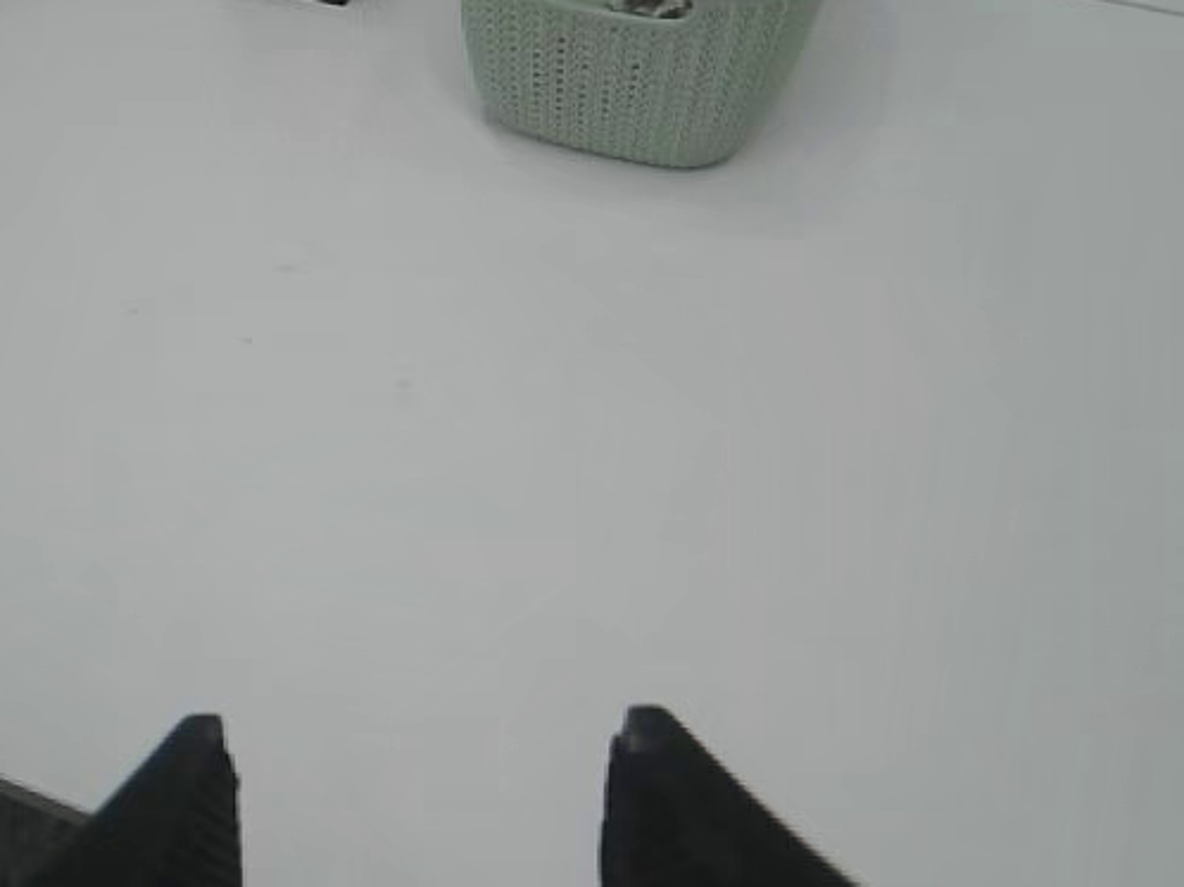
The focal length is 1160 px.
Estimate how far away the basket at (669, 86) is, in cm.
48.8
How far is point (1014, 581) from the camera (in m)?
0.389
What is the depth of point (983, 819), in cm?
34.1
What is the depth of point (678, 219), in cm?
50.0
